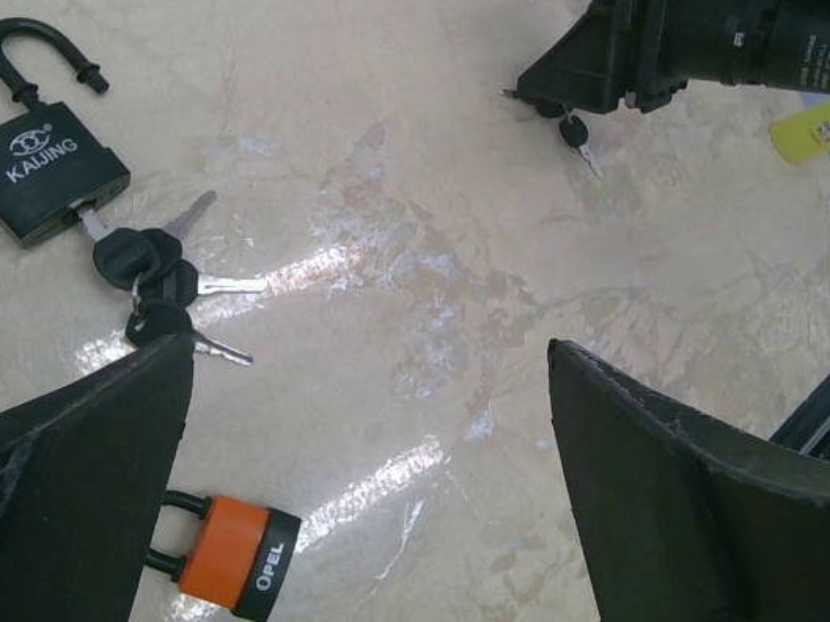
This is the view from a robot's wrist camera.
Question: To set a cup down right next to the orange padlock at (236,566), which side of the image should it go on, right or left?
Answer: Left.

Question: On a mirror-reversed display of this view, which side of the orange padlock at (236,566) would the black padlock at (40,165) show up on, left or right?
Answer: Right.

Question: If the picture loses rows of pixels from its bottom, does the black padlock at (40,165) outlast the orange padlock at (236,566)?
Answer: Yes.

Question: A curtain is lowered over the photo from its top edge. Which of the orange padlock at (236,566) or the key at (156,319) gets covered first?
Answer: The key.

